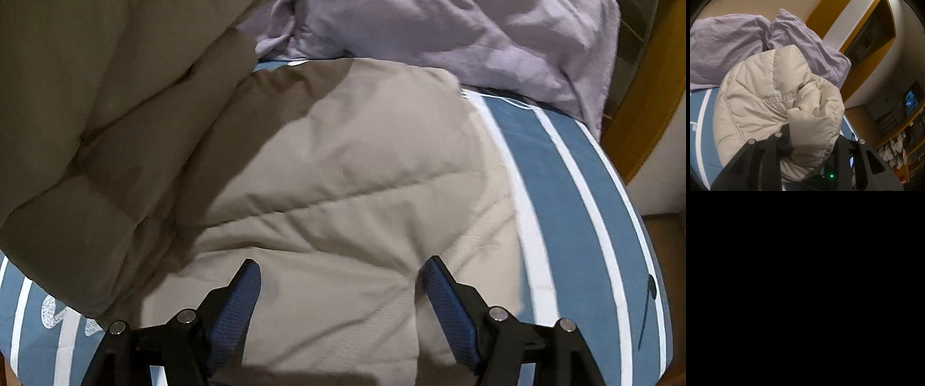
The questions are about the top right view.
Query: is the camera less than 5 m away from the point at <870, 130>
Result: yes
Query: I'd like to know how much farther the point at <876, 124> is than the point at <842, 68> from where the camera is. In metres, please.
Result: 2.461 m
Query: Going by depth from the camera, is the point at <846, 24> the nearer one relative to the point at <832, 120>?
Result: no
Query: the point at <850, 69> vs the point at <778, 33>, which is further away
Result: the point at <850, 69>
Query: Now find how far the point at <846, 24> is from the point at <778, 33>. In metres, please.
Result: 0.453 m
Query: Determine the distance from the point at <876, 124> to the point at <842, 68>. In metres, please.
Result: 4.048 m
